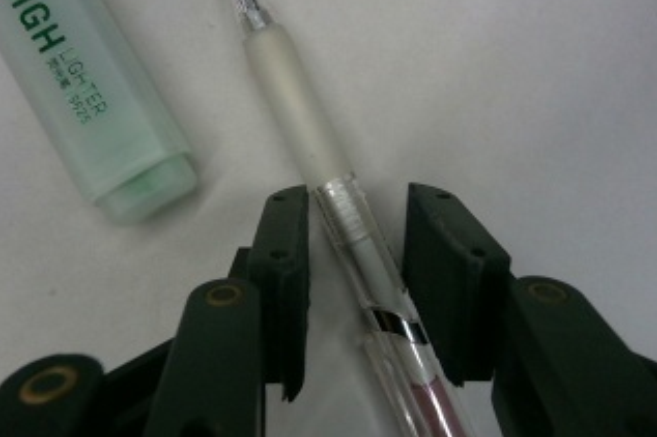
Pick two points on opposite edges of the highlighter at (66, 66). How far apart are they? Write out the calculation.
True size ≈ 2.6 cm
Endpoints: (23, 91), (123, 33)
Apparent size = sqrt((123 - 23)^2 + (91 - 33)^2) = 116 px
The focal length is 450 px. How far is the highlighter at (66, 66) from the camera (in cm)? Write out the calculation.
Depth = focal length * true size / apparent size = 450 * 2.6 / 116 = 10.1 cm
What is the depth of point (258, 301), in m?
0.066
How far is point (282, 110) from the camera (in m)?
0.105
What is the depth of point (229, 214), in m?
0.112
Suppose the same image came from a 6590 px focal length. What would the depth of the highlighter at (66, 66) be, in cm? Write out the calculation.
Depth = focal length * true size / apparent size = 6590 * 2.6 / 116 = 147.7 cm
